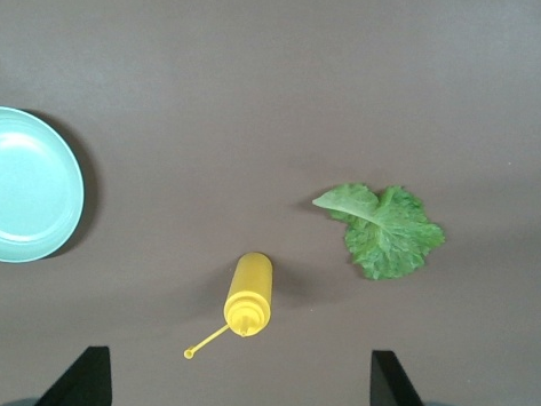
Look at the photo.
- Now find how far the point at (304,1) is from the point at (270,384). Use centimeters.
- 50.6 cm
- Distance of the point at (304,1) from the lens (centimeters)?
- 51.7 cm
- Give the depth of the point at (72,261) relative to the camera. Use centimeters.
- 59.6 cm
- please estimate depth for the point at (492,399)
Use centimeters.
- 61.3 cm
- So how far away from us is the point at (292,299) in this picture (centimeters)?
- 59.5 cm
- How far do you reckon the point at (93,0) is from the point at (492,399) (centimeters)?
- 74.1 cm
